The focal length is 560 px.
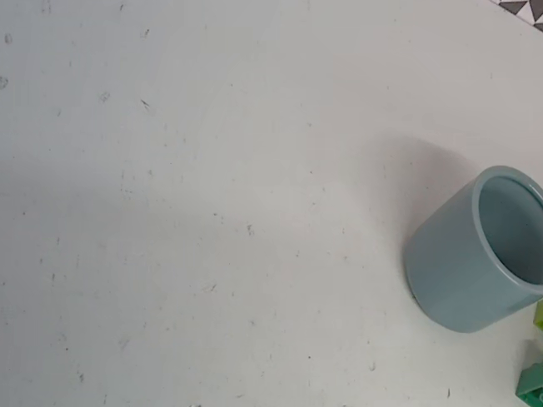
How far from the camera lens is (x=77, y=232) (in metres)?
0.285

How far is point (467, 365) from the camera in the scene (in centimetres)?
32.9

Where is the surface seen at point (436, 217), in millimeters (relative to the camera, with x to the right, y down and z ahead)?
(98, 8, 318)

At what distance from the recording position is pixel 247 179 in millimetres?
333

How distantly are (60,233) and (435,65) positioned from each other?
12.14 inches

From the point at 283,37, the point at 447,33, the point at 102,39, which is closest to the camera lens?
the point at 102,39

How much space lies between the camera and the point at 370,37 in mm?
434

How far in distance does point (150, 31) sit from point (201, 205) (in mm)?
103

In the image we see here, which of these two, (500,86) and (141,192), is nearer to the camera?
(141,192)

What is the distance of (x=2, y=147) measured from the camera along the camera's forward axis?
292 mm

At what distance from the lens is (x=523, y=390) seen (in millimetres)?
326

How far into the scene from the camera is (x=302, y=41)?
15.81 inches

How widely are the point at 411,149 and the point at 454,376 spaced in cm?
15.6

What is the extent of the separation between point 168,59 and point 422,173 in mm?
174

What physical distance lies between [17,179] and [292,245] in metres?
0.128

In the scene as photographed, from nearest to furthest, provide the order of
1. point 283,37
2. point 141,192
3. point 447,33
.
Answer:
point 141,192 < point 283,37 < point 447,33

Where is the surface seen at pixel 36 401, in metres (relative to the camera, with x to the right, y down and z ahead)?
(-0.087, 0.075, 0.247)

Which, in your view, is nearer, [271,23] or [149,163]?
[149,163]

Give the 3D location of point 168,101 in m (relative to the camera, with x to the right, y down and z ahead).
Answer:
(-0.049, -0.049, 0.337)

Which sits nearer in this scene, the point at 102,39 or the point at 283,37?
the point at 102,39

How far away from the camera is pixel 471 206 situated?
0.944ft

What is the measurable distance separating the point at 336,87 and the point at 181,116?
0.371 ft

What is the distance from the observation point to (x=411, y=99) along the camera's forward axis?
422mm
